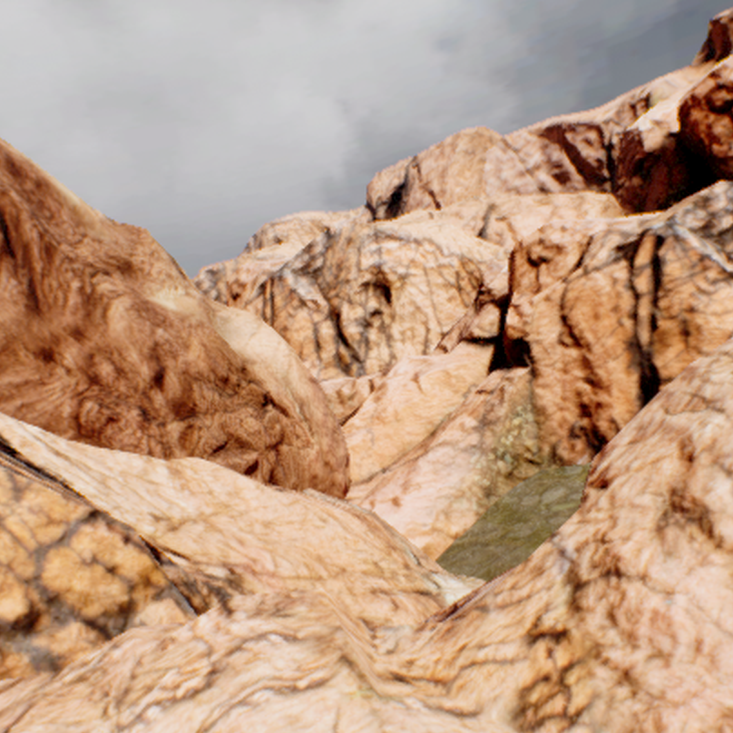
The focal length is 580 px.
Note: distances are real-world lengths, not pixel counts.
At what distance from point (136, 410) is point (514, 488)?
12.7m

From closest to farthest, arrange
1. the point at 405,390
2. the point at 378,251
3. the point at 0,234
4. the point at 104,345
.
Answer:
the point at 0,234, the point at 104,345, the point at 405,390, the point at 378,251

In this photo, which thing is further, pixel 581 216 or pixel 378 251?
pixel 581 216

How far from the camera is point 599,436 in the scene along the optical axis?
1865cm

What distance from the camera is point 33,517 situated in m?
6.32

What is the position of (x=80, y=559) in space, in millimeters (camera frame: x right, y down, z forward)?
(-3065, 2116, 6376)

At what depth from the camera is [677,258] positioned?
59.0ft

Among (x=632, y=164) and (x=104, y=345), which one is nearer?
(x=104, y=345)

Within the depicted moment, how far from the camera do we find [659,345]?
17.6 m

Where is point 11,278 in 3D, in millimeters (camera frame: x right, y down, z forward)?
(-6175, -1476, 10917)

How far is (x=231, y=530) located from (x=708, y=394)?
9100mm

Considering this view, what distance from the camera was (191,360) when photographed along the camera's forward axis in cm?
1430

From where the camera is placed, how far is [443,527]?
17.5m

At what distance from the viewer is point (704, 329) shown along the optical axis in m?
16.8

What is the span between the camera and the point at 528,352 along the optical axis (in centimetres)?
2142

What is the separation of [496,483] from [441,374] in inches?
258

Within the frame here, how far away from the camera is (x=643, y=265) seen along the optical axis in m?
19.0

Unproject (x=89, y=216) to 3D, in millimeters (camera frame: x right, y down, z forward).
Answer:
(-6662, -3551, 15121)

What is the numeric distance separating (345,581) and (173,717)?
25.1ft

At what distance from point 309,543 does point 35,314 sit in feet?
21.7

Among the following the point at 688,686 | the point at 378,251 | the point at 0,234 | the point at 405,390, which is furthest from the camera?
the point at 378,251

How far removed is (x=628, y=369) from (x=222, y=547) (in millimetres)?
14101
